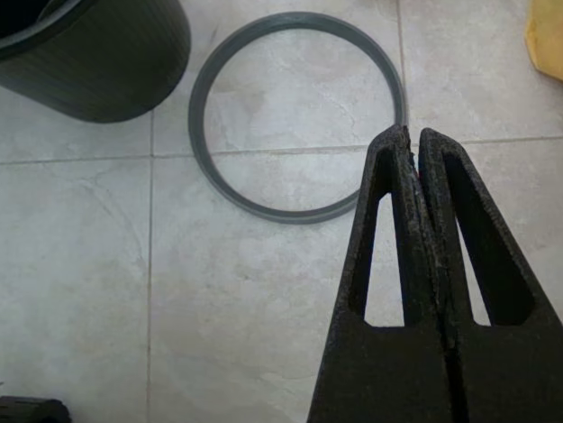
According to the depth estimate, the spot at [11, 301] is 0.710 meters from the camera.
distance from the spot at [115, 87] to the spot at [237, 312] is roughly 0.274 meters
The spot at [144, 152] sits 0.713 meters from the camera.
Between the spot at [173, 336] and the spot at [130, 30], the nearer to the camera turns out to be the spot at [130, 30].
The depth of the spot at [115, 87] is 0.610 meters.
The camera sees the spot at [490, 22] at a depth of 0.676 meters.
